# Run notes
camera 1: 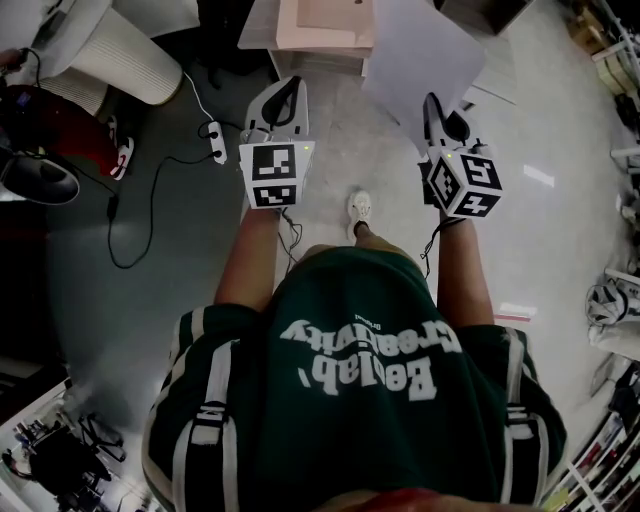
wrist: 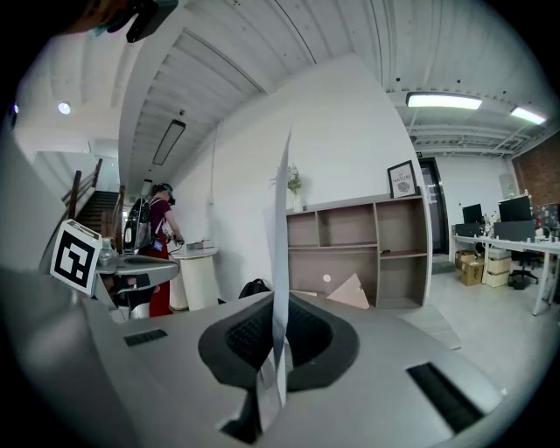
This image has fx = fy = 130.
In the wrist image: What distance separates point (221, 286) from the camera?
1383 millimetres
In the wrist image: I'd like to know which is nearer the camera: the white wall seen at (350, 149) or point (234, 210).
the white wall seen at (350, 149)
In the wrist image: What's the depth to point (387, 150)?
604 millimetres
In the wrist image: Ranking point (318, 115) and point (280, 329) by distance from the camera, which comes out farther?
point (318, 115)
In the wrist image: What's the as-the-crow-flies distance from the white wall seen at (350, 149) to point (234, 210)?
1087 millimetres
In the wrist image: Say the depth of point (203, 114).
1261 millimetres
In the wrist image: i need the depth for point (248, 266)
1147 millimetres
